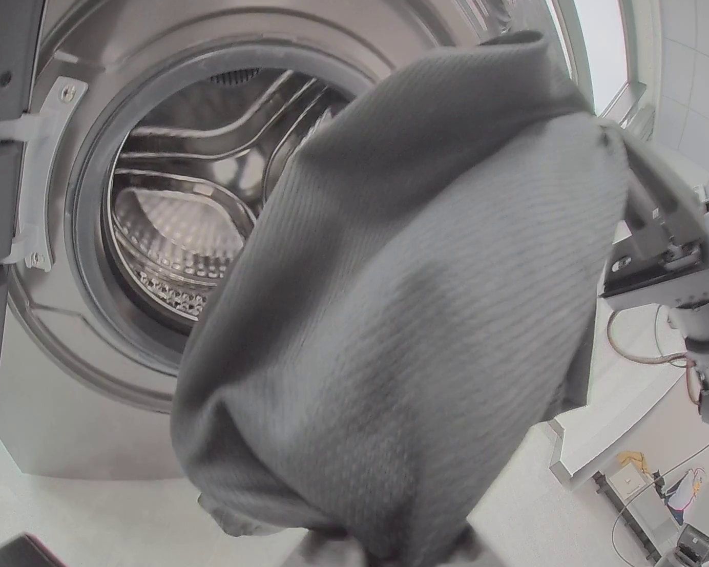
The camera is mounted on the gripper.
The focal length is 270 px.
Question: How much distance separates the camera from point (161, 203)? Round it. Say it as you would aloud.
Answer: Sixteen inches.

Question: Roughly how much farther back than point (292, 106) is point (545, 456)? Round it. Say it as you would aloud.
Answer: Thirty-three inches.

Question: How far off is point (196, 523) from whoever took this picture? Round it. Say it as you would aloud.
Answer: Twelve inches.

